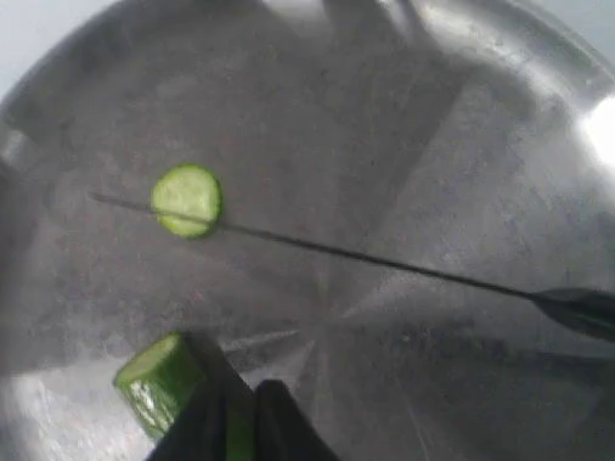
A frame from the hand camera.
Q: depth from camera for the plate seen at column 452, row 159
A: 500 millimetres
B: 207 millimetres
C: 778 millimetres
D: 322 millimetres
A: B
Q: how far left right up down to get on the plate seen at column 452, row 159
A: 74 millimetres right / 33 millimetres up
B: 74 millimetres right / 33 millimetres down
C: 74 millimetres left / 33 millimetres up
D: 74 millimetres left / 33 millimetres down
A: A
